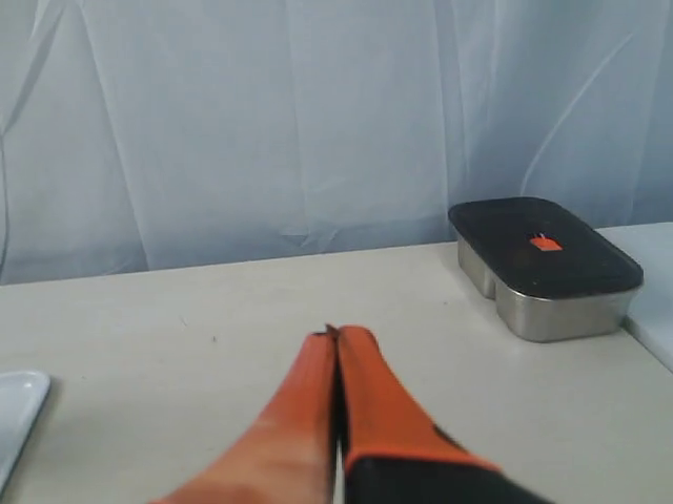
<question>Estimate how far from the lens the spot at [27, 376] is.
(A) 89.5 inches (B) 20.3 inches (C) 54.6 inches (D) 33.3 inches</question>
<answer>(B)</answer>
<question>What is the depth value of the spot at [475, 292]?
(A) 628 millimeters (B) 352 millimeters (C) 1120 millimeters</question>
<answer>(A)</answer>
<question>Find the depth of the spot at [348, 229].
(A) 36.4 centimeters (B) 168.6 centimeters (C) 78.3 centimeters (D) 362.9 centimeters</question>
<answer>(C)</answer>
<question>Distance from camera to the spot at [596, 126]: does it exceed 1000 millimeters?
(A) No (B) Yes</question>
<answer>(A)</answer>
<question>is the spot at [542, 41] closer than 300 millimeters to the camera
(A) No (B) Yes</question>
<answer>(A)</answer>
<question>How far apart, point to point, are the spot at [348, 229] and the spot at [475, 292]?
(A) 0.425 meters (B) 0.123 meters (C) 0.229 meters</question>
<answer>(C)</answer>
